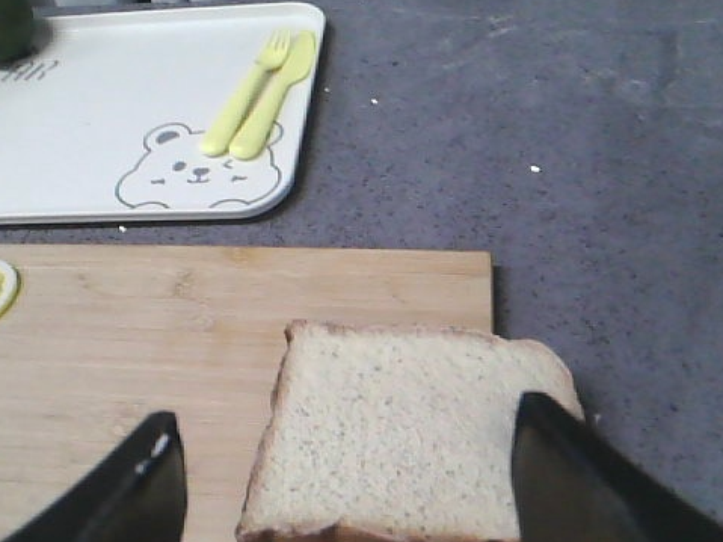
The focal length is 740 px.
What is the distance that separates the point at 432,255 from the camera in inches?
16.25

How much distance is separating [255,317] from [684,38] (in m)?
0.387

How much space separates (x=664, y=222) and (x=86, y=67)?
47.4cm

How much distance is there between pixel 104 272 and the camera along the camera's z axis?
1.427 feet

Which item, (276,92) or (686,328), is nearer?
(686,328)

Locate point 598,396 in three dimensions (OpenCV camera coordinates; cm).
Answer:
(11.4, 6.0, 36.1)

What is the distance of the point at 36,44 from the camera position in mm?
661

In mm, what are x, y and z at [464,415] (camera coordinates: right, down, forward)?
(45, 63, 324)

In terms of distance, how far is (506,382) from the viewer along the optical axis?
33.2 cm

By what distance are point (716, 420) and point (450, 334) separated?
0.126m

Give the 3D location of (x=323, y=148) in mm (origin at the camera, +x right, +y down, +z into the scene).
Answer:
(-27, -86, 520)

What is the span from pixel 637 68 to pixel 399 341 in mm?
311

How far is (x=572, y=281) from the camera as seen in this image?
410 millimetres

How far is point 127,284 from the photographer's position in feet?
1.398

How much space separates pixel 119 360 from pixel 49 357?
41mm

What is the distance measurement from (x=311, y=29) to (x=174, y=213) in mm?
235

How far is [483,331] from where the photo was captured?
0.375 m

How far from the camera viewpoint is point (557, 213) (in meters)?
0.447

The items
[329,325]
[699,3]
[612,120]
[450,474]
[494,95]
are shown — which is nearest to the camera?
[450,474]

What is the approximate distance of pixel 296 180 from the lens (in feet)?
1.634

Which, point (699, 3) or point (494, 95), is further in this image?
point (699, 3)

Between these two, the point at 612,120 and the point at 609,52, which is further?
the point at 609,52

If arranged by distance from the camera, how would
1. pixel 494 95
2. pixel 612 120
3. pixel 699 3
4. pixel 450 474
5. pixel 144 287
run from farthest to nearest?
1. pixel 699 3
2. pixel 494 95
3. pixel 612 120
4. pixel 144 287
5. pixel 450 474
